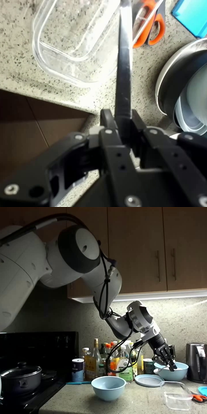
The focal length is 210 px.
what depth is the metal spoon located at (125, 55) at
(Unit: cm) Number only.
17.2
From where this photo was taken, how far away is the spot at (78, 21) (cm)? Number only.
29.4
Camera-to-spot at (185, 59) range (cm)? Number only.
40.3
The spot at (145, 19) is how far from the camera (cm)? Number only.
33.2
